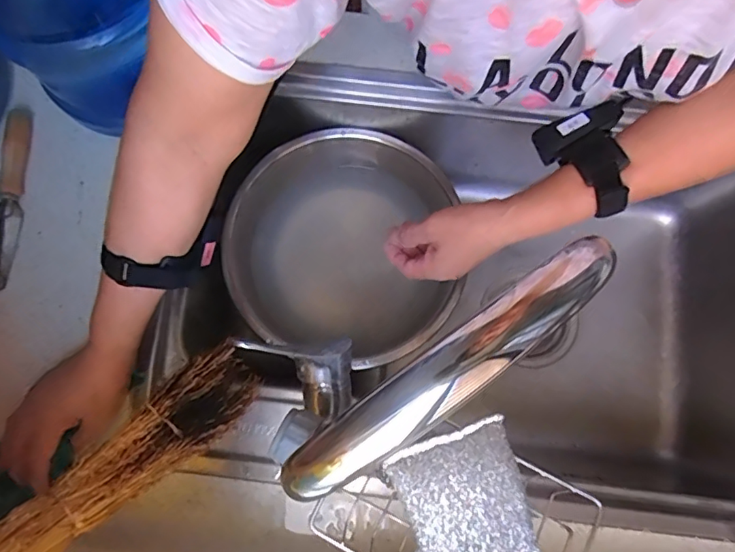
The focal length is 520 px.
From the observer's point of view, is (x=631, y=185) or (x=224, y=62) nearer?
(x=224, y=62)

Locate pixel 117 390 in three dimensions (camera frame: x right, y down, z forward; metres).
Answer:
(-0.229, 0.104, 0.470)

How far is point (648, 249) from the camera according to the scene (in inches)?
30.84

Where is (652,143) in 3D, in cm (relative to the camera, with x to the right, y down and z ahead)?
(21.7, -10.1, 39.9)

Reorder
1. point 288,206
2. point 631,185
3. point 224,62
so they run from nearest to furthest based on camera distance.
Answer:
point 224,62 → point 631,185 → point 288,206

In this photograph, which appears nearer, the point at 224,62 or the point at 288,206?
the point at 224,62

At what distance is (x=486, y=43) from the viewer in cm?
33.6

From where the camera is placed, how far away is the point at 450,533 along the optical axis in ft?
1.115

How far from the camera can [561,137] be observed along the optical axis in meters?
0.451

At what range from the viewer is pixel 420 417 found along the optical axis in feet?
0.593

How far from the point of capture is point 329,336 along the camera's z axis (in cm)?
72.7

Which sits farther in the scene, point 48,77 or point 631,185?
point 48,77

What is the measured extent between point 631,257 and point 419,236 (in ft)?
1.516

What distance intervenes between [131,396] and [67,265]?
6.29 inches

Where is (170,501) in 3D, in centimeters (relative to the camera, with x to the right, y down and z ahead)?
(-18.7, 21.3, 48.8)

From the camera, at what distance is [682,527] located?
0.512 m

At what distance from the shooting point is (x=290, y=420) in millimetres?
365

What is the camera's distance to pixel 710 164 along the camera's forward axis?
1.278 feet

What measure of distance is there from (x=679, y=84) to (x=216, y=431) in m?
0.432

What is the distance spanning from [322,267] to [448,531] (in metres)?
0.448

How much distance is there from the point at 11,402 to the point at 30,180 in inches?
9.13

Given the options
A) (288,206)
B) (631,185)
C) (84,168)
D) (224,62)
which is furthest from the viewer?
(288,206)

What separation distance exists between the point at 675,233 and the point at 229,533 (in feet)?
2.328
